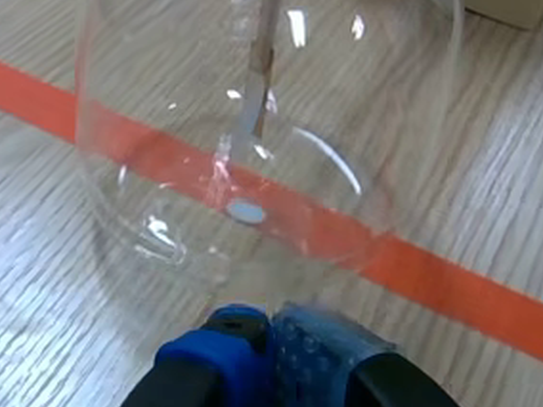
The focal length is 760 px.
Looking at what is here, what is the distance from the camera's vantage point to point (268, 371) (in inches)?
5.46

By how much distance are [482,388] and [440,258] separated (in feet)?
0.14

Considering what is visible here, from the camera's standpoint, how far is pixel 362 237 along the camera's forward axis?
226 mm

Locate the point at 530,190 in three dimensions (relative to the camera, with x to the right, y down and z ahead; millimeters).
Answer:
(83, -3, 252)

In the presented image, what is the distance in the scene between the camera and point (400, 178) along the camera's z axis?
0.25m

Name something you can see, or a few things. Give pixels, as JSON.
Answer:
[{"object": "thin stick", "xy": [266, 6]}]

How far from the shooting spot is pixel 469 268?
224mm

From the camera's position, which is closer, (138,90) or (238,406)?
(238,406)

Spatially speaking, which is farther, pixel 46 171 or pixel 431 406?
pixel 46 171

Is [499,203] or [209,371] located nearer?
[209,371]

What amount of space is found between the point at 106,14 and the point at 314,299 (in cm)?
9.1

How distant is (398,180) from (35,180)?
0.11m

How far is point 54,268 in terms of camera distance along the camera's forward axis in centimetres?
20.3

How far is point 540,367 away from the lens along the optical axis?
0.20 meters

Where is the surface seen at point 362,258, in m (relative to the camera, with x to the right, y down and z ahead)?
(0.026, 0.017, 0.221)

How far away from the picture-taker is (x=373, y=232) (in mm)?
229

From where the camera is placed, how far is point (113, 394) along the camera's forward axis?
0.589 ft

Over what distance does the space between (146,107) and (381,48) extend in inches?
3.83
